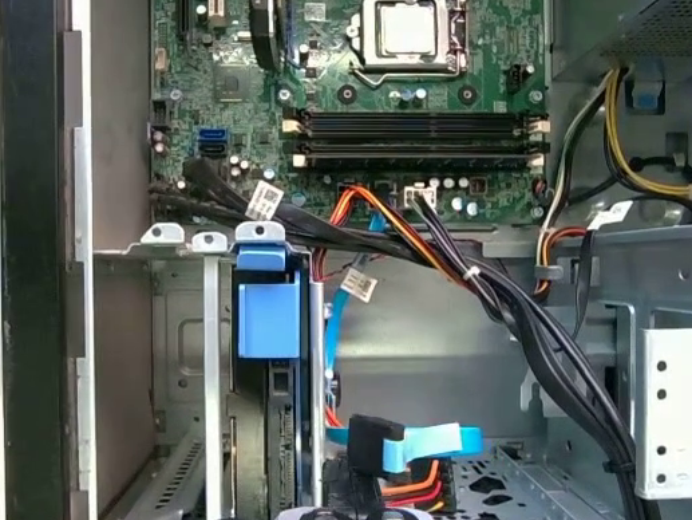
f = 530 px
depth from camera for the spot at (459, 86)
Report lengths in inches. 13.2 inches
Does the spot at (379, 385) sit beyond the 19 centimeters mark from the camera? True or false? true
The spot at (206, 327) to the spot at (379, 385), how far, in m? 0.185 meters
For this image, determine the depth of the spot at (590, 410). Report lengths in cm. 22.7 centimeters
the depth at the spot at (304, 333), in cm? 19.4 centimeters
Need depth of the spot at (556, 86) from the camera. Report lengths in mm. 353 millimeters
